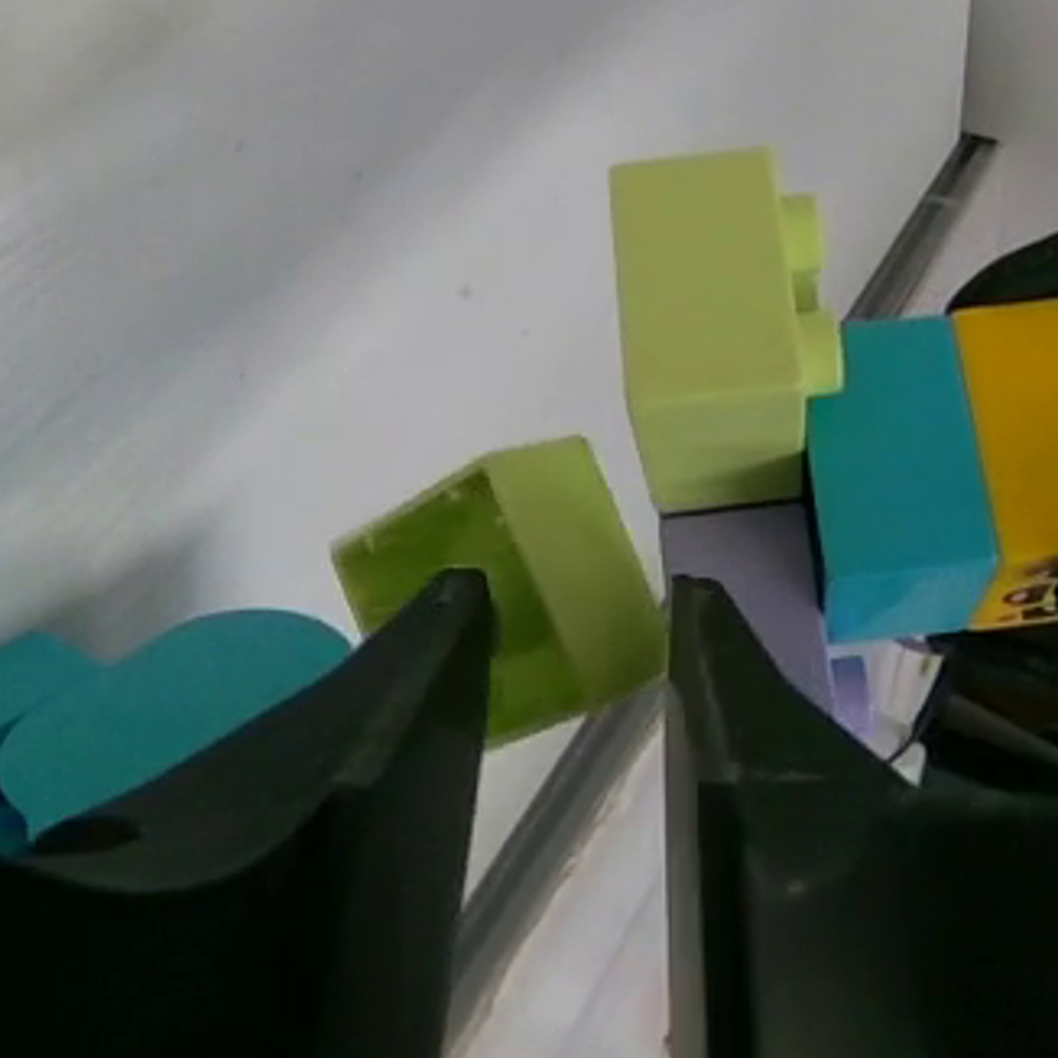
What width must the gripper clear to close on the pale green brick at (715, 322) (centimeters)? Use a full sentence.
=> The real width of the pale green brick at (715, 322) is roughly 2.4 centimetres.
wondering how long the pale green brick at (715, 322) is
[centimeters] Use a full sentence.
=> The overall length of the pale green brick at (715, 322) works out to 4.2 centimetres.
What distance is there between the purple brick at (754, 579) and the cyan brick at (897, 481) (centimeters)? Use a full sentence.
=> The segment joining the purple brick at (754, 579) and the cyan brick at (897, 481) has a length of 2.2 centimetres.
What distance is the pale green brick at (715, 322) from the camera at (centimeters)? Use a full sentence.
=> From where the picture was taken, the pale green brick at (715, 322) is about 13.9 centimetres away.
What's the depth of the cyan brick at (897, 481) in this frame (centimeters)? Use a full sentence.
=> Along the camera's viewing axis, the cyan brick at (897, 481) is 14.5 centimetres out.
